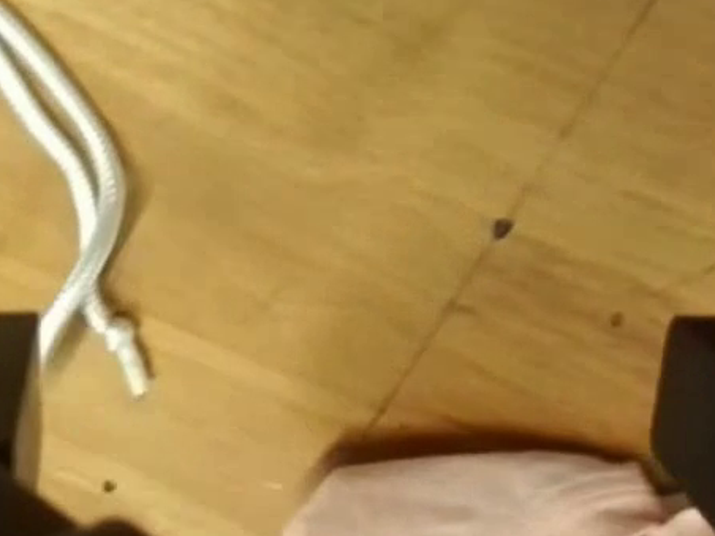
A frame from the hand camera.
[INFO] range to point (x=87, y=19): 12 inches
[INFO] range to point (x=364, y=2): 11 inches
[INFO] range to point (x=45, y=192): 13 inches
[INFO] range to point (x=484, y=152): 12 inches
